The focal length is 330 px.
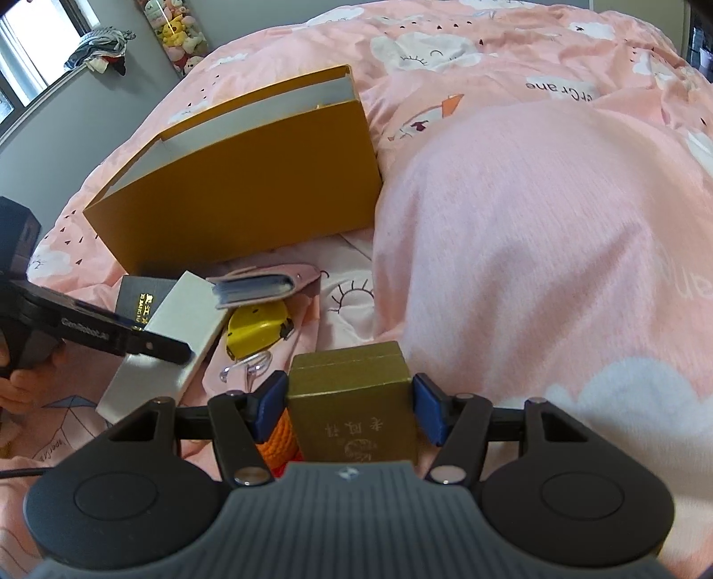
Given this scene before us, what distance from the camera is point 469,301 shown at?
15.5 cm

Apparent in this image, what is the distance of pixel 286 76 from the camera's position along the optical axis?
45.9cm

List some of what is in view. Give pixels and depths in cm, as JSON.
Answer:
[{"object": "gold box", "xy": [352, 410], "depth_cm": 12.1}, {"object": "white box", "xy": [178, 330], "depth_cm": 25.2}, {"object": "raised pink duvet mound", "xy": [557, 250], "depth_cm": 12.1}, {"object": "orange box", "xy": [250, 192], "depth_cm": 26.6}]

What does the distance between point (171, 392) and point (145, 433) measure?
176mm

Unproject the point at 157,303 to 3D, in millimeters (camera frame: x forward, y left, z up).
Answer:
(302, 199, -4)

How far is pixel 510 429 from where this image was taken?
80 millimetres

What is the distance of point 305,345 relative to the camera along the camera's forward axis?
0.257m

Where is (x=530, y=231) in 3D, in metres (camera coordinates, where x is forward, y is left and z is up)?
(0.132, -0.081, 0.031)

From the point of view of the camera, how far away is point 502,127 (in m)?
0.177

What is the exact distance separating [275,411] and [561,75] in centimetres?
59.2

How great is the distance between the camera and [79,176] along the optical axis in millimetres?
1128

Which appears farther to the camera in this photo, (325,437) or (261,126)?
(261,126)

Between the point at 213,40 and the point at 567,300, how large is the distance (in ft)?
8.014

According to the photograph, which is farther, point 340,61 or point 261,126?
point 340,61

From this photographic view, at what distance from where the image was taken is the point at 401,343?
0.206 meters

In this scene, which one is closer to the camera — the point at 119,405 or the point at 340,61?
the point at 119,405

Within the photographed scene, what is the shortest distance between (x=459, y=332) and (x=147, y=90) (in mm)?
2211

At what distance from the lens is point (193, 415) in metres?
0.083
